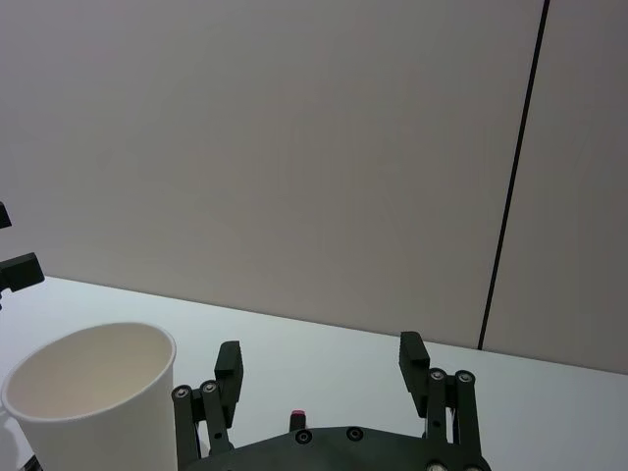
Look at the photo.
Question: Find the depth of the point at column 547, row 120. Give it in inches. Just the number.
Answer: 12.6

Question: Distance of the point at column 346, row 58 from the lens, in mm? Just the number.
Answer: 348

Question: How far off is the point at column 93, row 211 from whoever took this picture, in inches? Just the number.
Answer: 20.0

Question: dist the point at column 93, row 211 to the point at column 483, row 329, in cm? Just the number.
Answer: 49.8

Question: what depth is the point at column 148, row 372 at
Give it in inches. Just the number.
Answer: 10.7

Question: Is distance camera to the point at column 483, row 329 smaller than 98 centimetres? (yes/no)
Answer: Yes

